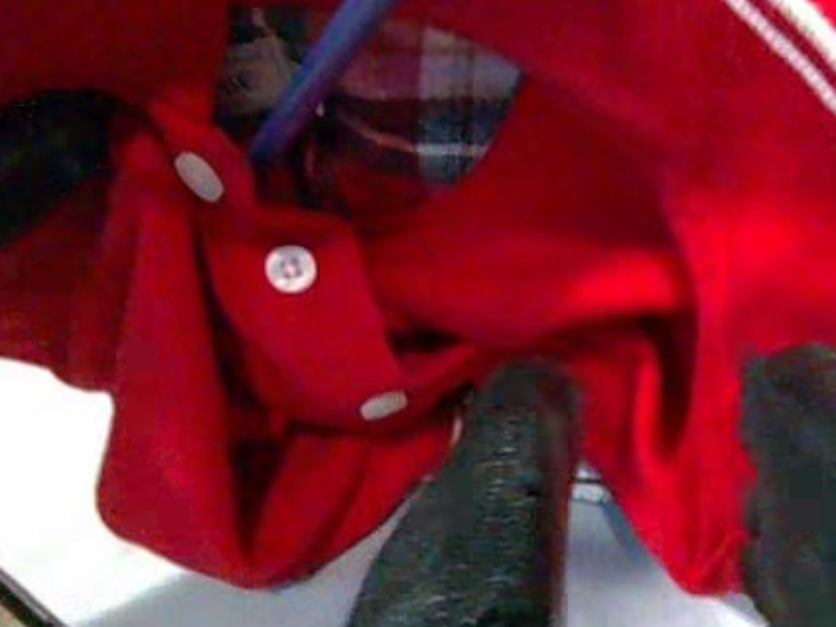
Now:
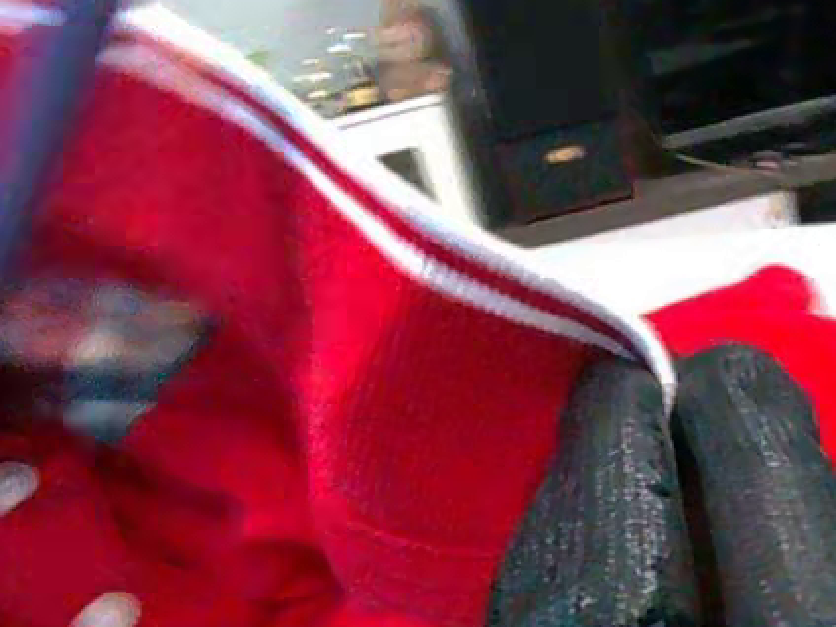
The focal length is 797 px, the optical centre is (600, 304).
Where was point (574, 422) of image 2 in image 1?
on the gripper
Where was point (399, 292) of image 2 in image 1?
moved
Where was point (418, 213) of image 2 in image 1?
moved
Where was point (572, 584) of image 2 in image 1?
on the gripper
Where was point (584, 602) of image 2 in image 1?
on the gripper
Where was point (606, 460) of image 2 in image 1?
on the gripper
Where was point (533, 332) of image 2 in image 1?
moved
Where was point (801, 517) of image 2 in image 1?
on the gripper
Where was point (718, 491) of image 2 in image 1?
on the gripper
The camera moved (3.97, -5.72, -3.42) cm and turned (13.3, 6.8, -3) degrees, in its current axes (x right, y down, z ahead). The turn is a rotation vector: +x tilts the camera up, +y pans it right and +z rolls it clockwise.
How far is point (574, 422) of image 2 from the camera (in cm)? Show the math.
In image 1: it moves with the camera, so can't triangulate
Depth by eye ≈ 7.7 cm
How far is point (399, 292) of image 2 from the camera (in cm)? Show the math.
In image 1: it moved, so can't triangulate
Depth by eye ≈ 8.9 cm
